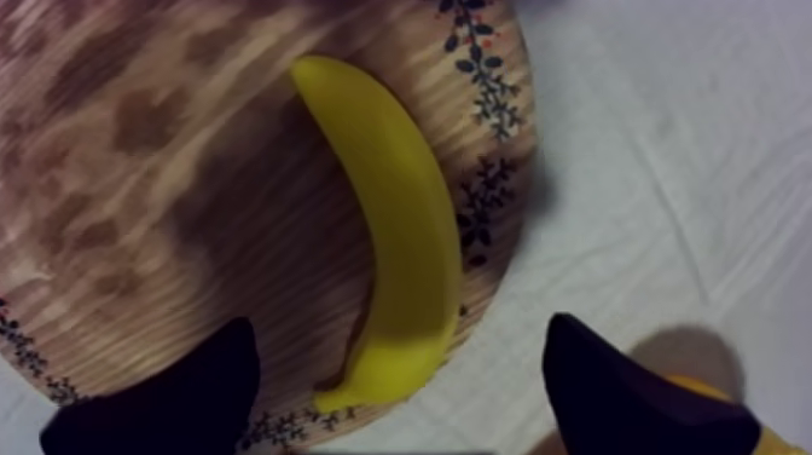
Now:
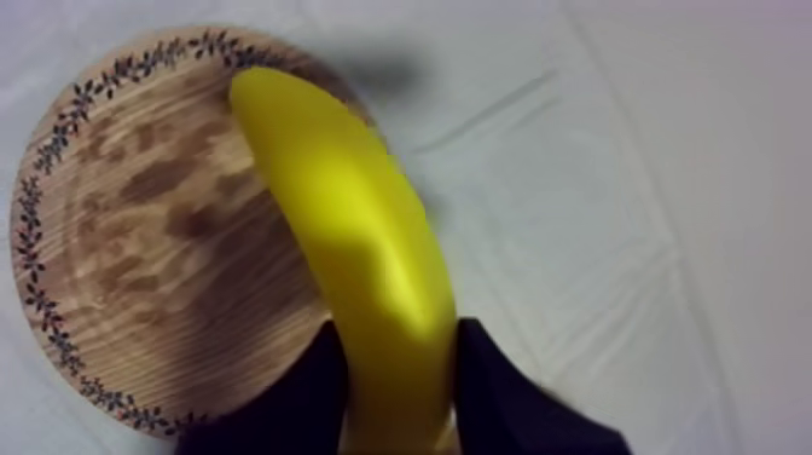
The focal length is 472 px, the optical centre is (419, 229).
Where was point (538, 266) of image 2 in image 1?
[715, 157]
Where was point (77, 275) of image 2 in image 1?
[10, 238]
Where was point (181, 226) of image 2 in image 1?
[139, 133]
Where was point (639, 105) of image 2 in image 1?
out of view
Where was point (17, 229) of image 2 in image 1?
out of view
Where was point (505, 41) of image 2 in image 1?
out of view
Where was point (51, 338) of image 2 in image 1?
[1, 330]
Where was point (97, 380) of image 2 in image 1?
[66, 381]
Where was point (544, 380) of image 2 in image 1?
[709, 322]
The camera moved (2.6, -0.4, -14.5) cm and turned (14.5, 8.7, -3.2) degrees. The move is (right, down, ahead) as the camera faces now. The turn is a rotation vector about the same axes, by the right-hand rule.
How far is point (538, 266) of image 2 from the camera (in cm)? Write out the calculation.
Match in image 1: (715, 157)
Lens distortion: too large to triangulate
Depth ≈ 38.5 cm
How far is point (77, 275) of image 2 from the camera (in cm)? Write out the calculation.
Match in image 1: (10, 238)
Lens distortion: too large to triangulate
Depth ≈ 27.3 cm
